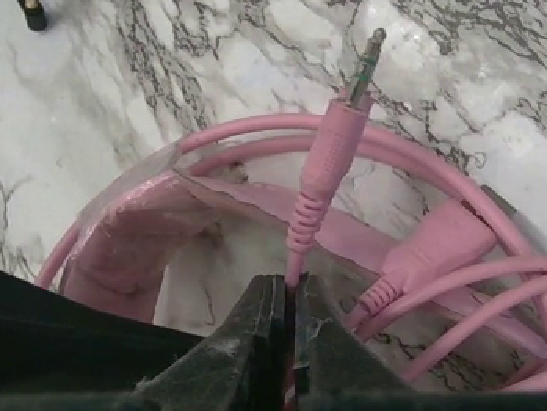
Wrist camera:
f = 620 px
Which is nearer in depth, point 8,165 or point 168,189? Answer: Point 168,189.
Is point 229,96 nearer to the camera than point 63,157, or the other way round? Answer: Point 229,96.
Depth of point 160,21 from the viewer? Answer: 0.236m.
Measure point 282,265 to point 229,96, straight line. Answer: 0.064m.
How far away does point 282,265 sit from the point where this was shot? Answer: 0.219m.
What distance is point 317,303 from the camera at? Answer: 0.116m.
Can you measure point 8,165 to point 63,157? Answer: 0.030m.
